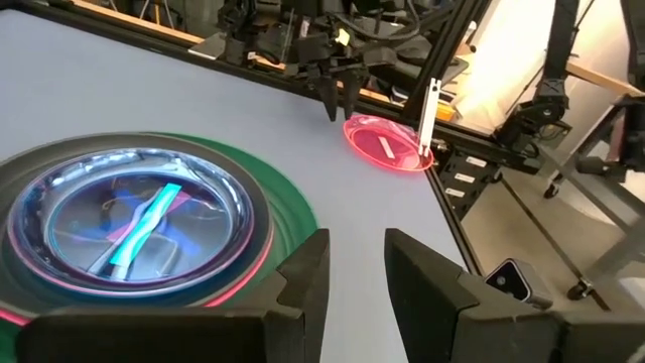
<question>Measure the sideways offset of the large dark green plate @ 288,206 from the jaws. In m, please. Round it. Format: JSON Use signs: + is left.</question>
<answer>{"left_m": 0.05}</answer>
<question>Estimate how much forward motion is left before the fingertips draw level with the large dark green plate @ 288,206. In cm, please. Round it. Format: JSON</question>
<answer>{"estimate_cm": 19}</answer>
